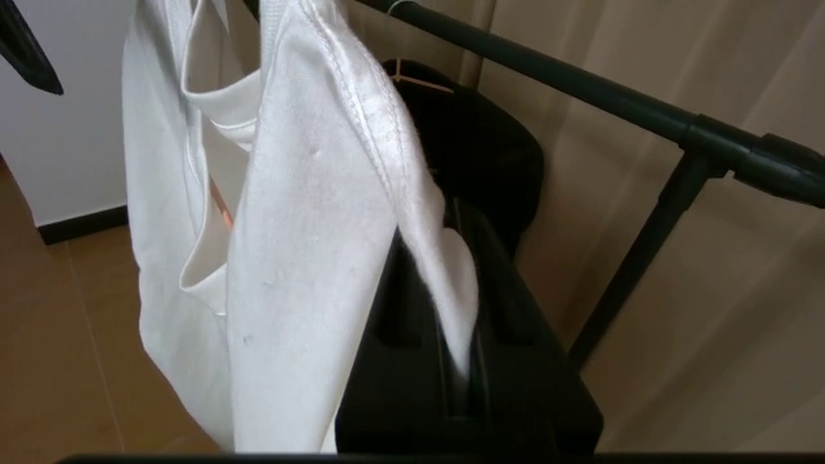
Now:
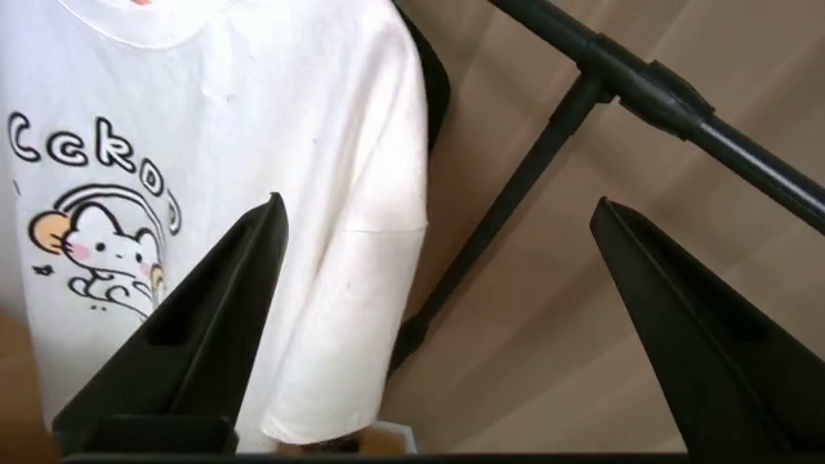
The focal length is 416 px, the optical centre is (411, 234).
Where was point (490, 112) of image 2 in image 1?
[587, 173]
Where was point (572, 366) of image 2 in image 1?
[730, 436]
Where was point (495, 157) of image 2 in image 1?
[599, 216]
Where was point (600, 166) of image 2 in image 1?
[720, 215]
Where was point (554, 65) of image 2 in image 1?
hidden
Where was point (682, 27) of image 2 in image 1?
[792, 64]
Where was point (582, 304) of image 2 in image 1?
[728, 364]
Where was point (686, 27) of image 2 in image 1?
[797, 63]
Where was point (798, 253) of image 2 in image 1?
out of view
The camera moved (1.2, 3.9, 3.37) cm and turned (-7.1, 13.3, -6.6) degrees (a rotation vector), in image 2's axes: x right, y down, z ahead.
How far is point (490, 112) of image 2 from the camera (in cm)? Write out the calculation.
Same point in image 1: (587, 173)
Lens distortion: small
Without the rotation = (587, 173) rotated by (7.1, -13.3, 6.6) degrees = (493, 140)
Shift in y = 140 - 112 = 28 px
Pixels from centre = 140 - 234 = -94 px
Depth = (focal length × move down - pixels from centre × move ahead) / shift = (416 × 3.9 - (-94) × 3.37) / 28 = (1622.4 - (-316.78)) / 28 = 1939.18 / 28 = 69.3 cm
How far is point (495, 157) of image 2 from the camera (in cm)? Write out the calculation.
Same point in image 1: (599, 216)
Lens distortion: small
Without the rotation = (599, 216) rotated by (7.1, -13.3, 6.6) degrees = (497, 182)
Shift in y = 182 - 157 = 25 px
Pixels from centre = 182 - 234 = -52 px
Depth = (focal length × move down - pixels from centre × move ahead) / shift = (416 × 3.9 - (-52) × 3.37) / 25 = (1622.4 - (-175.24)) / 25 = 1797.64 / 25 = 71.9 cm
